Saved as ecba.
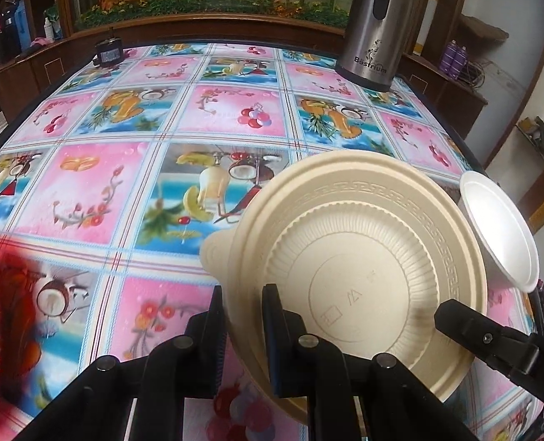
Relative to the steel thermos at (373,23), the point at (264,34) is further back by 644 millimeters.
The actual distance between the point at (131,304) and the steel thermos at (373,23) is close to 543 millimeters.
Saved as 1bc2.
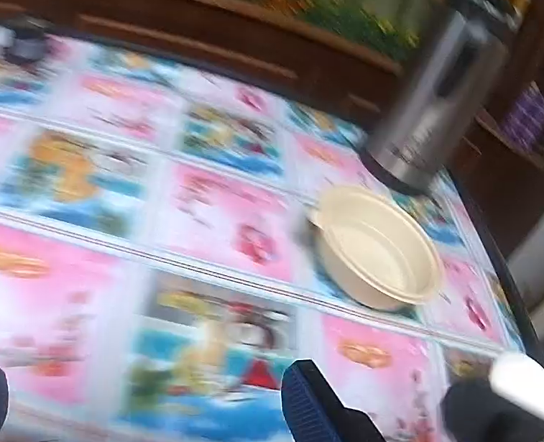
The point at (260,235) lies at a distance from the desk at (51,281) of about 198 millimeters.
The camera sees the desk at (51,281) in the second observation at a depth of 282 millimeters.
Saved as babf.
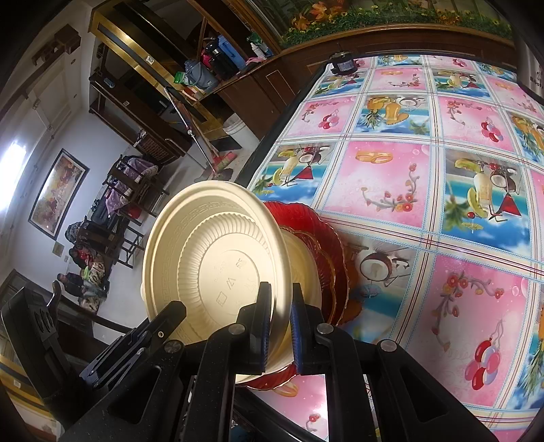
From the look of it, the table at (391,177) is 224 millimeters from the camera.
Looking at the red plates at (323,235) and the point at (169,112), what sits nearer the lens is the red plates at (323,235).
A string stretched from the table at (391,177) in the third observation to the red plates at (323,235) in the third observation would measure 124 millimeters.
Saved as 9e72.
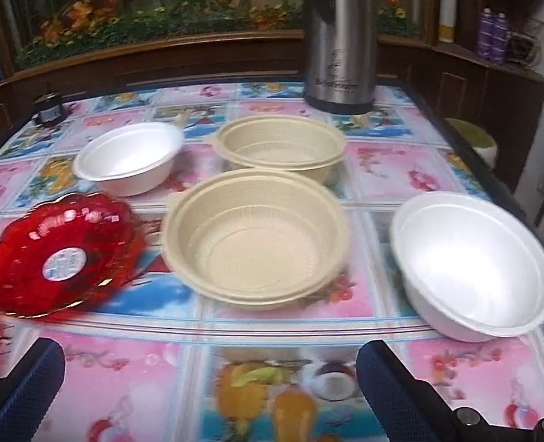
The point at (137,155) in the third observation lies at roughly 3457 millimeters from the camera.
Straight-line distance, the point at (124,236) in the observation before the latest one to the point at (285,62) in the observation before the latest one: 3229 millimeters.
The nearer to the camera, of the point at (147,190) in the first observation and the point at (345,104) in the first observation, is the point at (147,190) in the first observation.
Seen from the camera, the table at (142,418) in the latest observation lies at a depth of 191 millimeters.
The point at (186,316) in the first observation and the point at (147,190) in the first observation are 119 millimeters apart.
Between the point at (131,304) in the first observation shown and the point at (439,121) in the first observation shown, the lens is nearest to the point at (131,304) in the first observation shown.
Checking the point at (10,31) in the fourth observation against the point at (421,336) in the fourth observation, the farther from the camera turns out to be the point at (10,31) in the fourth observation.
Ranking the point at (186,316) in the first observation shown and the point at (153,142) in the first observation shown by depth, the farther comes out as the point at (153,142) in the first observation shown.
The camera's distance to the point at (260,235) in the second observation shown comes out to 415 millimeters.
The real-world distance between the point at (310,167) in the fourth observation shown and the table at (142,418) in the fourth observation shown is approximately 257 millimeters.
